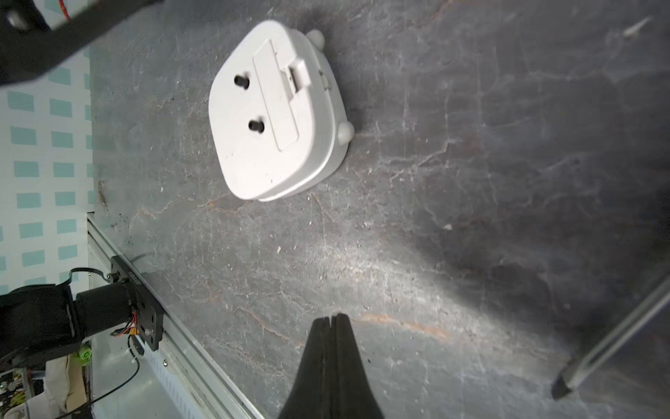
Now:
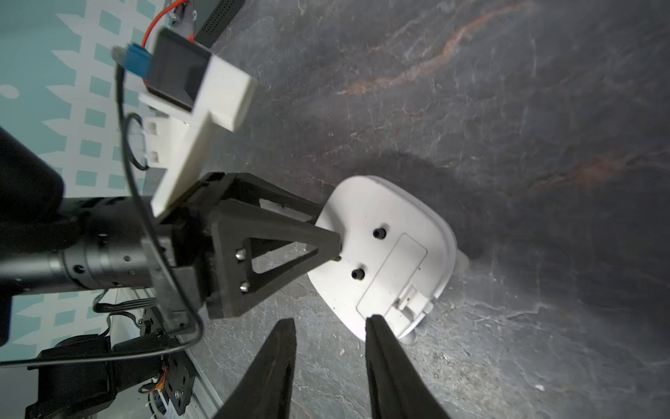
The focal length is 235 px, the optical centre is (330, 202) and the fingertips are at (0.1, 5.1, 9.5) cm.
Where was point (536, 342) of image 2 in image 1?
[444, 182]
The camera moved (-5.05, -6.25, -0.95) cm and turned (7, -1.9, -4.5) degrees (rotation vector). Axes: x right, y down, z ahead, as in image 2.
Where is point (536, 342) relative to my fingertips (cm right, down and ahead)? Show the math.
Same point in image 1: (444, 182)
Lens distortion: small, but non-square pixels can throw off triangulation
Estimated depth ≈ 13.0 cm
Right of the camera ≈ 11.5 cm
Down from the camera ≈ 7.2 cm
From the fingertips = (right, down, depth) − fingertips = (11.5, 7.2, 13.0) − (0.1, 5.1, 9.5) = (11.4, 2.1, 3.5) cm
If I closed now, would that point be between the fingertips? no
